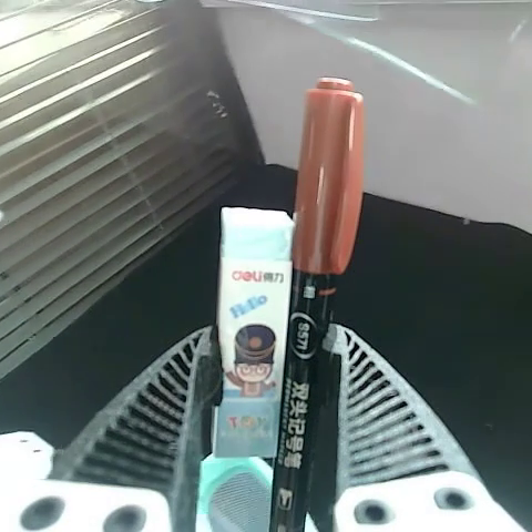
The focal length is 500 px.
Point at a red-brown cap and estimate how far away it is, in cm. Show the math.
Position in the image: (329, 187)
Endpoints: (323, 272), (337, 79)
Apparent span = sqrt((337 - 323)**2 + (272 - 79)**2) = 194 px
Real span ~ 4.5 cm
Distance from the camera = focal length * real span / apparent span = 500 * 4.5 / 194 = 11.6 cm
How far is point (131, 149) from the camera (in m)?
0.73
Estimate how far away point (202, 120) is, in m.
0.80
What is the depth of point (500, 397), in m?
0.44
